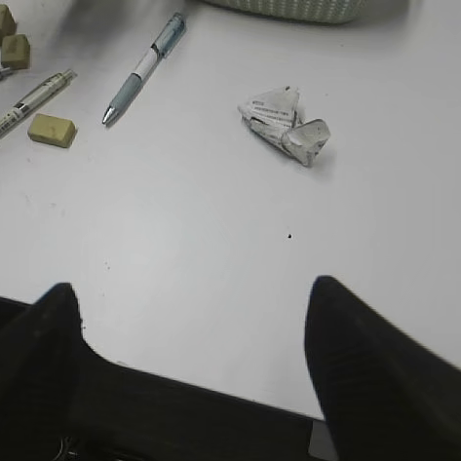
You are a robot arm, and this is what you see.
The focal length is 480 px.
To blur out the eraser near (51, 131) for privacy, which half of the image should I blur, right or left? left
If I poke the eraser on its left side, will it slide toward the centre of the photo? yes
